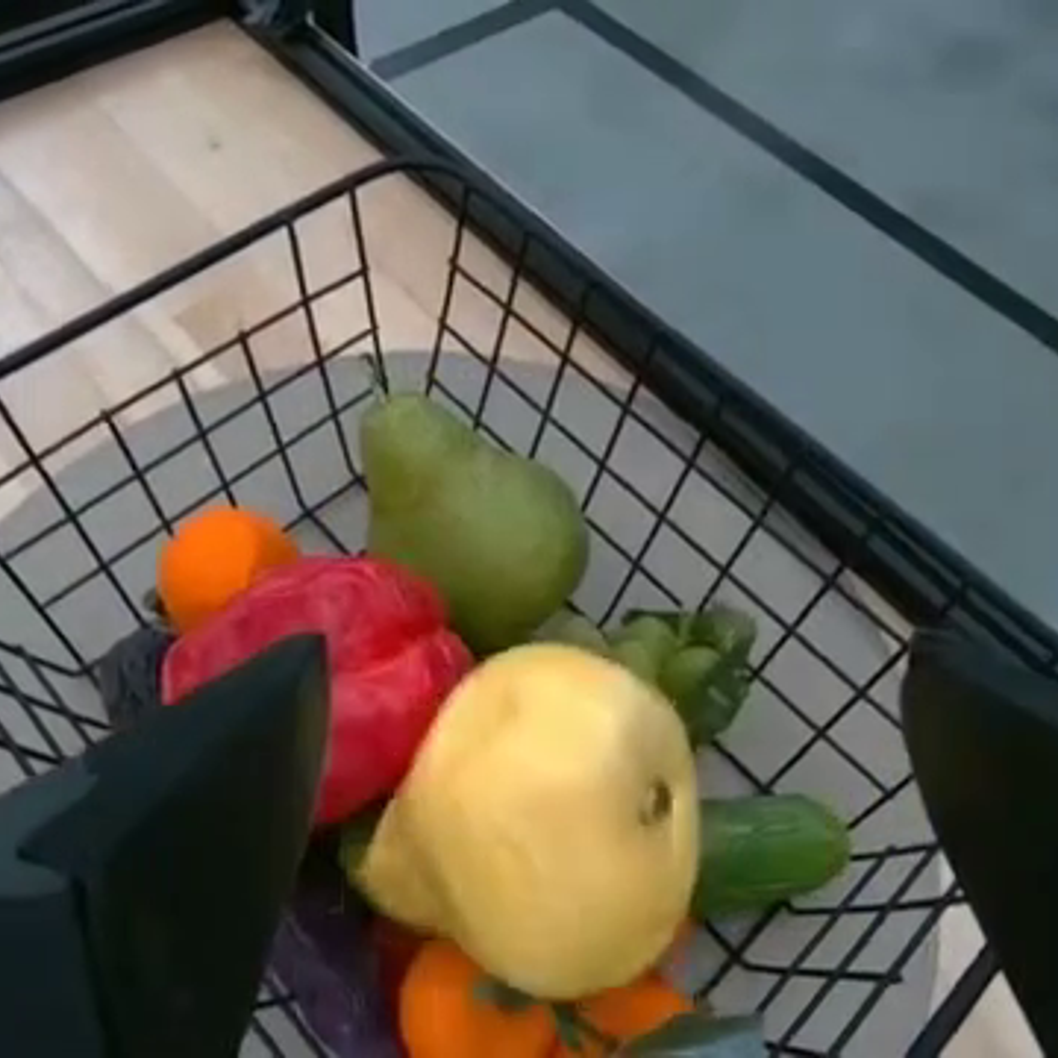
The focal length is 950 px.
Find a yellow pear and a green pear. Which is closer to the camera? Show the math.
Yellow pear: pixel (527, 856), depth ≈ 21.5 cm
Green pear: pixel (477, 518), depth ≈ 29.8 cm
Comparison: 21.5 < 29.8
Closer to the camera: yellow pear
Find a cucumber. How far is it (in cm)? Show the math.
Location: (777, 839)
Edges: (766, 798), (775, 904)
Apparent size = √((775 - 766)² + (904 - 798)²) = 106 px
Real size ≈ 3.2 cm
Depth = focal length × real size / apparent size = 950 × 3.2 / 106 = 28.7 cm
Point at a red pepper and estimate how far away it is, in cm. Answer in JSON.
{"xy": [360, 601], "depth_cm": 24.8}
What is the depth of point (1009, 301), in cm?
166.6
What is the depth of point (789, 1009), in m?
0.307
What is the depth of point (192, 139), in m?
0.510
